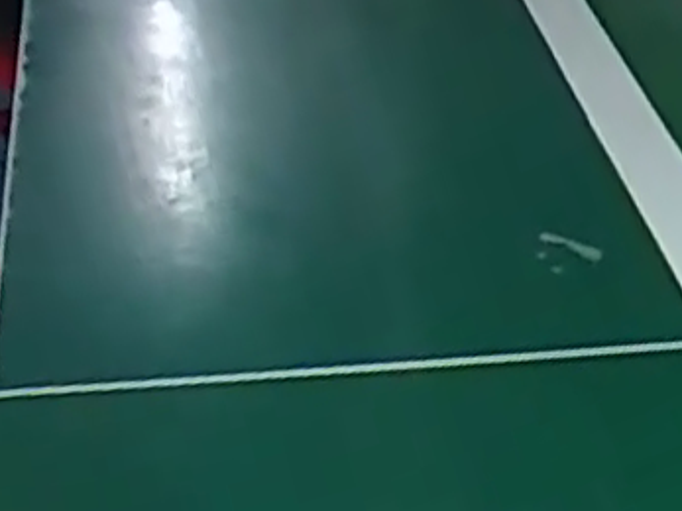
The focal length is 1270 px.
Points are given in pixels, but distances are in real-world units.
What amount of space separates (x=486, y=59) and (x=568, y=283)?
5.59 inches

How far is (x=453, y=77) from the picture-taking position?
0.700m

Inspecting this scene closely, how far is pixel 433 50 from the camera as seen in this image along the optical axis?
0.706 m

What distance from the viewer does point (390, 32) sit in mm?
722

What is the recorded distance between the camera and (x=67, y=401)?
494 millimetres

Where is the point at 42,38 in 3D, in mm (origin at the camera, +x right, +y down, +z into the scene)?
(-169, -123, 720)

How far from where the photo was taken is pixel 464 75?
697mm

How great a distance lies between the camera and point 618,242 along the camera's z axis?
707 millimetres

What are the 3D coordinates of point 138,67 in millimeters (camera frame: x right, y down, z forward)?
(-107, -100, 673)

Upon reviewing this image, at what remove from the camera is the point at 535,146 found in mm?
706

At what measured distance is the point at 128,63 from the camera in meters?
0.661

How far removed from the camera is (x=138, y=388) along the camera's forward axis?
498 mm

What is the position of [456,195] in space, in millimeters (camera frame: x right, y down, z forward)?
(66, -34, 716)
